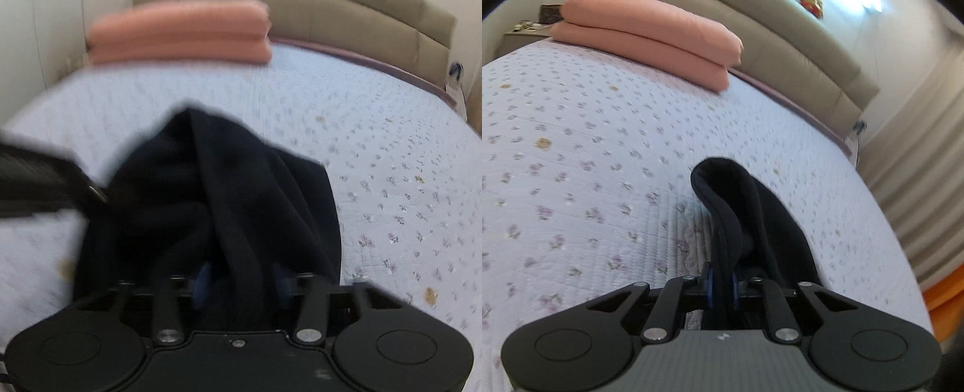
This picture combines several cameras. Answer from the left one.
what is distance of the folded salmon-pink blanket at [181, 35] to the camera 594 mm
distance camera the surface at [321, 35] 973 mm
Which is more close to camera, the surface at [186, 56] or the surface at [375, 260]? the surface at [375, 260]
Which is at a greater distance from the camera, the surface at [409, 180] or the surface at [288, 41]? the surface at [288, 41]
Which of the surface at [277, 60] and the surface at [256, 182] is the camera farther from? the surface at [277, 60]
